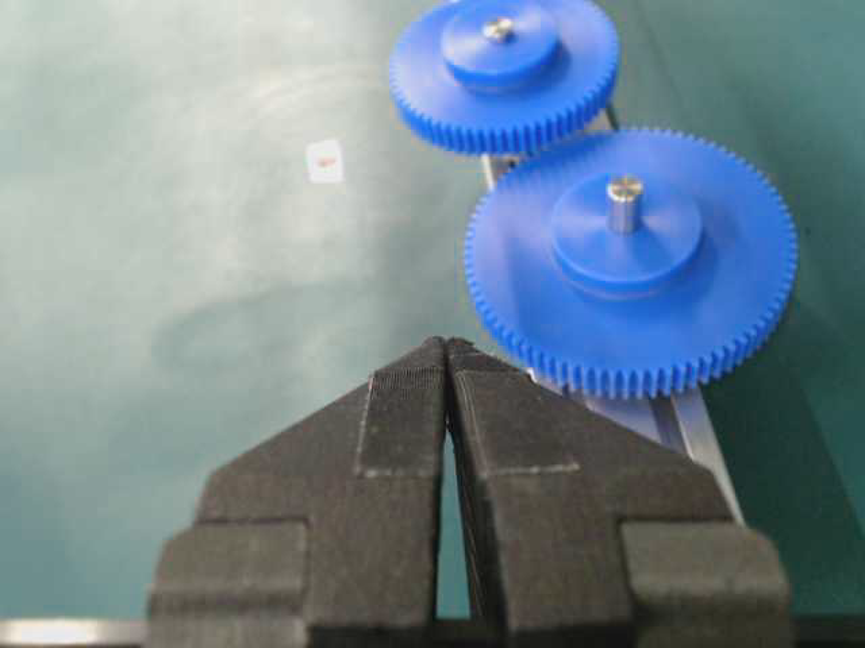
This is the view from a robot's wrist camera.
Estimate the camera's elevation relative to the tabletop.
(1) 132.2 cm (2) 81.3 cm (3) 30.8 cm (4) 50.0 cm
3
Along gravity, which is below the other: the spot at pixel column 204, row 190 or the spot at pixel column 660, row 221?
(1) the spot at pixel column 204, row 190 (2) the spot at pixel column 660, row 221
1
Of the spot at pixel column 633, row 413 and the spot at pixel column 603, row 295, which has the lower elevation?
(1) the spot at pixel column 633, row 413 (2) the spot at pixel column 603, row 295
1
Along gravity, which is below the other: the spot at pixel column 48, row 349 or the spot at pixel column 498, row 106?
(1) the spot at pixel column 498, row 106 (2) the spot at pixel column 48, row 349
2
